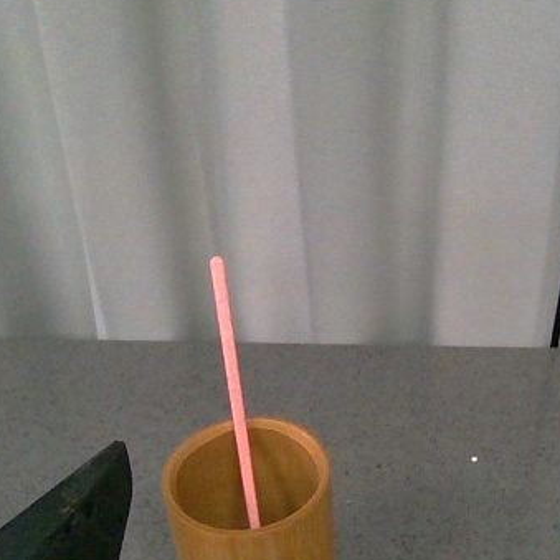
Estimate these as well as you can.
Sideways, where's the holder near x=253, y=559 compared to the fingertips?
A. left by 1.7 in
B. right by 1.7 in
A. left by 1.7 in
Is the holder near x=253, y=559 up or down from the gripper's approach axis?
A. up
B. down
B. down
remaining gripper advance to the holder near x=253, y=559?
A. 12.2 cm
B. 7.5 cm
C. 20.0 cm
A. 12.2 cm
